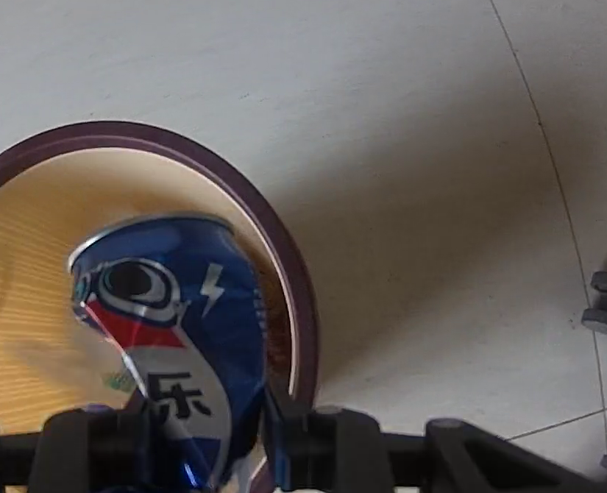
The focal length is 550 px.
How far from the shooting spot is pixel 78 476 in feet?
0.23

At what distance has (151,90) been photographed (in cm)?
54.3

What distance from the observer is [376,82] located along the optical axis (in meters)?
0.53

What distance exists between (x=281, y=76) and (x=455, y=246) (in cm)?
23.8

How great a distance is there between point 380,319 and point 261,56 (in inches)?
11.34

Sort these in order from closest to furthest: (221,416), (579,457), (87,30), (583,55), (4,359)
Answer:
1. (221,416)
2. (4,359)
3. (579,457)
4. (583,55)
5. (87,30)

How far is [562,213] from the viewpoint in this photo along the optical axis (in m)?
0.49

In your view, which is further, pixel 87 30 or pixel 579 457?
pixel 87 30

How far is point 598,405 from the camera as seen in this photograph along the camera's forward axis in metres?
0.46

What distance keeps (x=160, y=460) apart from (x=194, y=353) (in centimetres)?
2.4

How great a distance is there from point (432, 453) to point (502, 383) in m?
0.43

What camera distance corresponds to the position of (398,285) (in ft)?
1.62

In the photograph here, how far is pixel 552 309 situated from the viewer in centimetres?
48.0

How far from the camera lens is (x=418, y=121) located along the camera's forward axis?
1.702 ft

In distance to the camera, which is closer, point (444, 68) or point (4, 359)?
point (4, 359)

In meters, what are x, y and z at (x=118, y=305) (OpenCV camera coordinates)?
(-0.040, 0.013, 0.114)

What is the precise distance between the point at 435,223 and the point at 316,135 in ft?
0.46

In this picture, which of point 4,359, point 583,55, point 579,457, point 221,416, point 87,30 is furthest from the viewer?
point 87,30

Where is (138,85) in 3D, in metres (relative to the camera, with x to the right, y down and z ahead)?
(-0.171, -0.172, 0.546)

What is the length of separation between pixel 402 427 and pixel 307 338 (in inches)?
10.89

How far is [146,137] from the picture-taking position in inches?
10.37

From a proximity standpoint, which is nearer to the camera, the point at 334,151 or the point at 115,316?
the point at 115,316

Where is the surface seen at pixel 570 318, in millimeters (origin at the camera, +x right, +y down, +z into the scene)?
(258, 67, 478)
